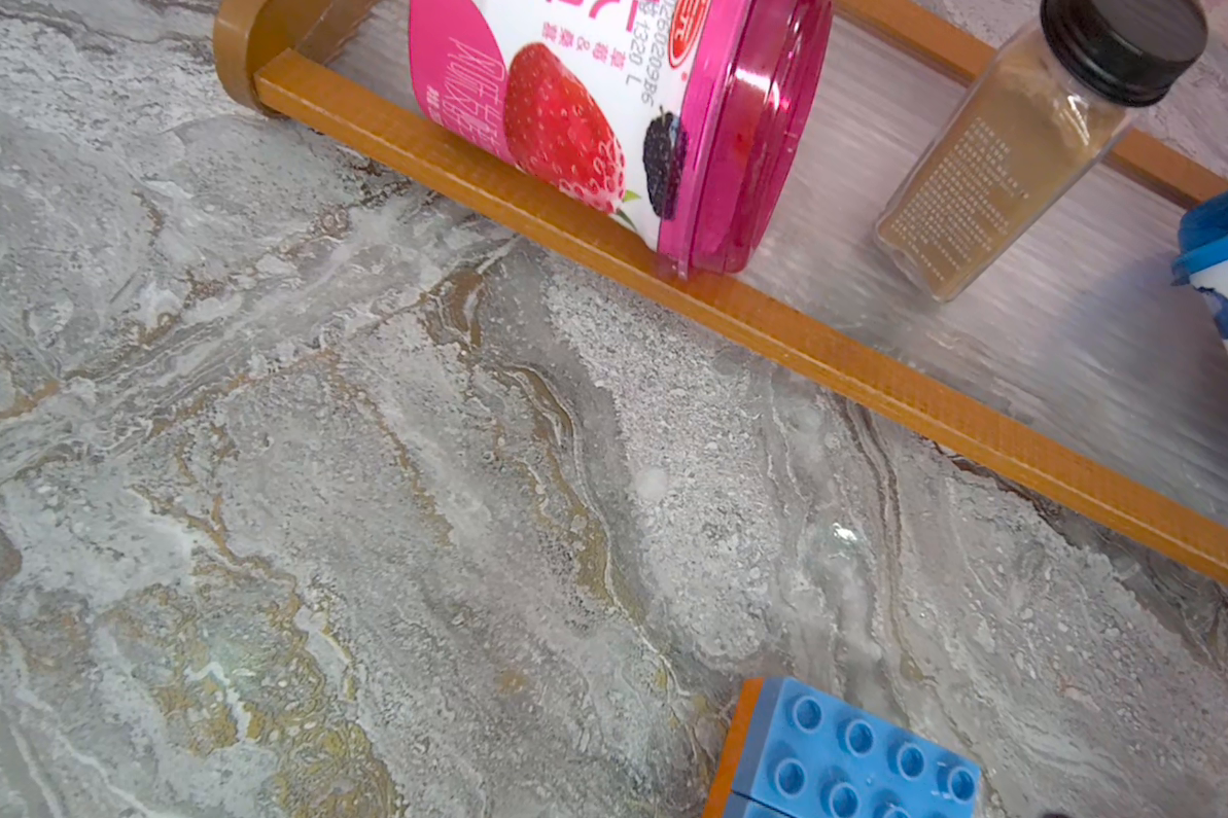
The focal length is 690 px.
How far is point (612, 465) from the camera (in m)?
0.240
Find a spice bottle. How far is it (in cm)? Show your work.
Position in the image: (1093, 64)
Edges: (983, 72), (1089, 166)
Apparent size = √((1089 − 983)² + (166 − 72)²) = 142 px
True size ≈ 4.1 cm
Depth = focal length × true size / apparent size = 690 × 4.1 / 142 = 19.9 cm
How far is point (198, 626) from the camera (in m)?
0.197
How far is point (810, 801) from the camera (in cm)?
18.5
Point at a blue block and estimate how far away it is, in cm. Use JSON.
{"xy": [833, 767], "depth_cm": 18.9}
